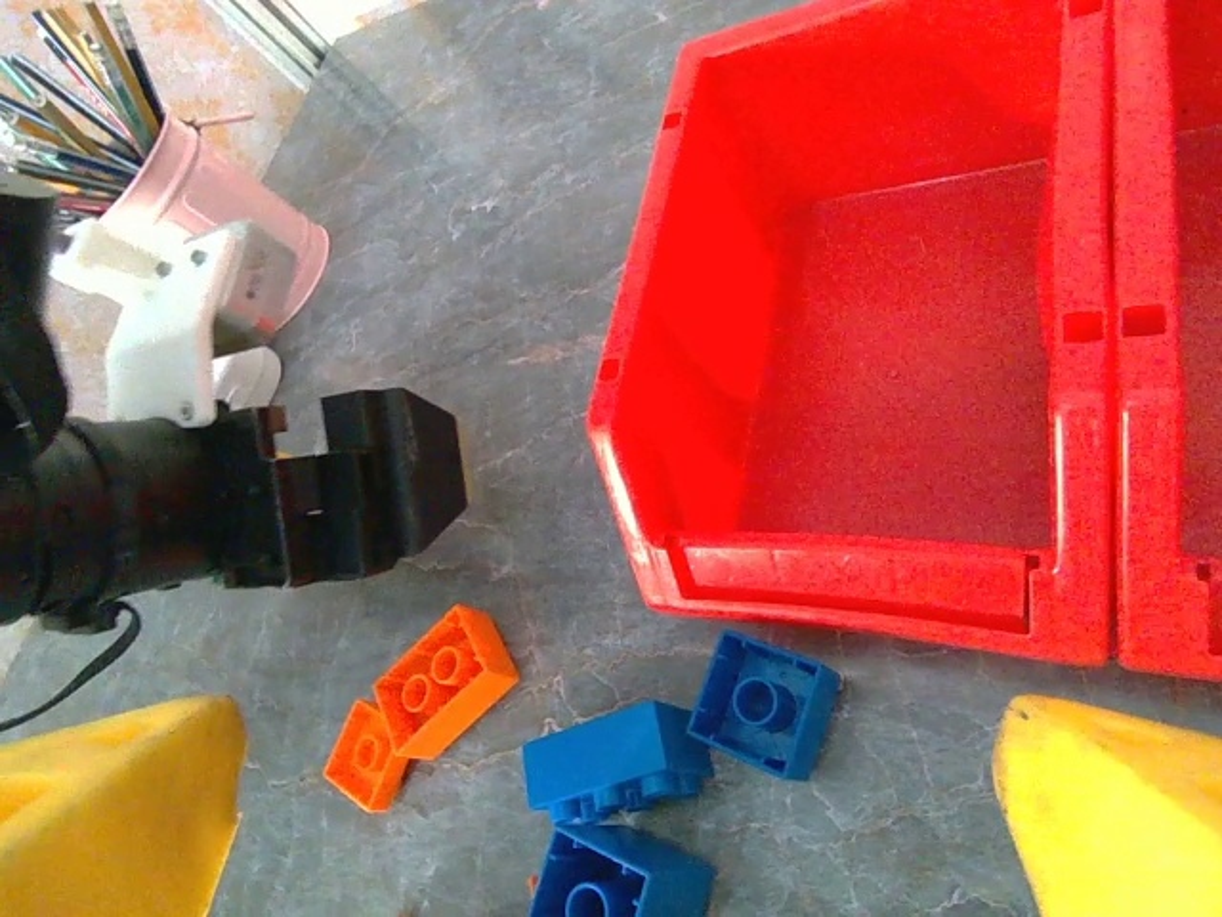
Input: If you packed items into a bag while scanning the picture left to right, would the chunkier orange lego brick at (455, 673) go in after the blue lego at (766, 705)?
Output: No.
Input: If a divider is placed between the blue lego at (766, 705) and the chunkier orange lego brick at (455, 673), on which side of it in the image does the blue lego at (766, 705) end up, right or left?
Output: Right.
